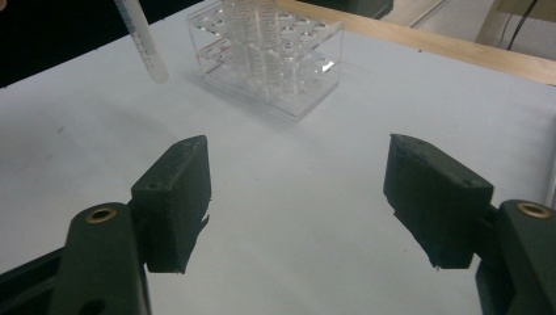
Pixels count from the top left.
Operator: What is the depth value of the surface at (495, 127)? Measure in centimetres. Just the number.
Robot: 27
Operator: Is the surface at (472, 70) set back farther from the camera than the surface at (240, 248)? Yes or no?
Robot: Yes.
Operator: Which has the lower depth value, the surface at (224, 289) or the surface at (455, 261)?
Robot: surface at (455, 261)
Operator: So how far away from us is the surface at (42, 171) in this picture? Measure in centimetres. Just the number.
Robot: 27
